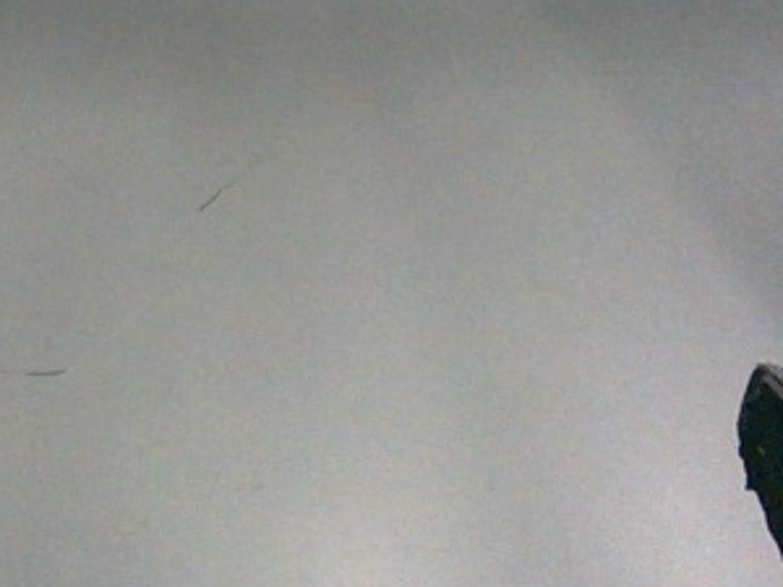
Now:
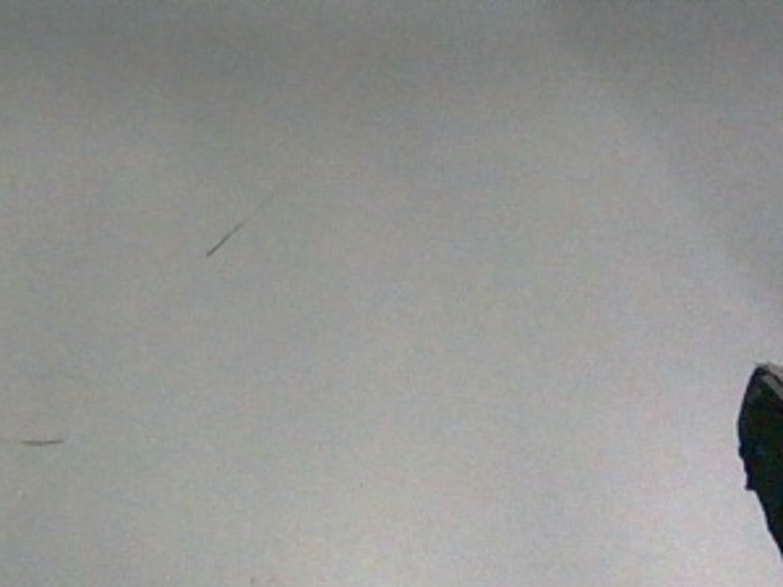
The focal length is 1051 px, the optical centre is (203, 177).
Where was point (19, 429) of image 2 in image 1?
[26, 364]
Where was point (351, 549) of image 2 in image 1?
[333, 466]
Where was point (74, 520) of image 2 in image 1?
[77, 442]
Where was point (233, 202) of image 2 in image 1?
[225, 164]
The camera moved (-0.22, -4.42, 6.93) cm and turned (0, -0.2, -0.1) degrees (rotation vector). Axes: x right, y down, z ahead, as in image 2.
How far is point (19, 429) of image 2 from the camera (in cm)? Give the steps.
Match in image 1: (26, 364)
Lens distortion: small
Corrected for the turn = (26, 364) rotated by (0, 0.2, 0.1) degrees = (29, 364)
Shift in y = 364 − 429 = -65 px
Pixels from centre = 364 − 177 = 187 px
Depth = (focal length × move down − pixels from centre × move ahead) / shift = (1051 × (-4.42) − 187 × 6.93) / (-65) = (-4645.42 − 1295.91) / (-65) = -5941.33 / (-65) = 91.4 cm
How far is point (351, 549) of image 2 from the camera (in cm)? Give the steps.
Match in image 1: (333, 466)
Lens distortion: small
Corrected for the turn = (333, 466) rotated by (0, 0.2, 0.1) degrees = (336, 466)
Shift in y = 466 − 549 = -83 px
Pixels from centre = 466 − 177 = 289 px
Depth = (focal length × move down − pixels from centre × move ahead) / shift = (1051 × (-4.42) − 289 × 6.93) / (-83) = (-4645.42 − 2002.77) / (-83) = -6648.19 / (-83) = 80.1 cm
